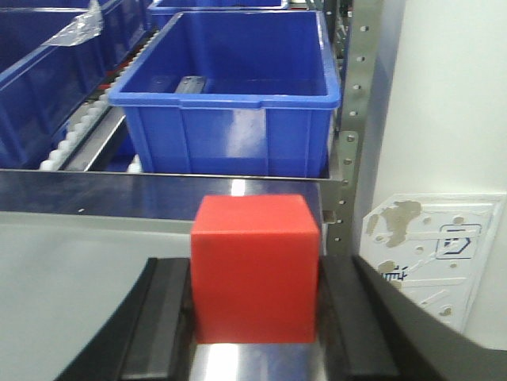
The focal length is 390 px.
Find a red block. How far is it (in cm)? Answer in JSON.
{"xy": [256, 244], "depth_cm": 10.2}
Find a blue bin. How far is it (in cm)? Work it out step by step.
Position in the image: (257, 119)
Endpoints: (109, 94), (339, 94)
Size in pixels = 339 − 109 = 230 px
Real size ≈ 34.9 cm
Distance = focal length × real size ÷ size in pixels = 390 × 34.9 ÷ 230 = 59.2 cm
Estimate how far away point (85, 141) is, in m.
0.801
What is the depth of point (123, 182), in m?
0.637
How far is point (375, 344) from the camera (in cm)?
8.2
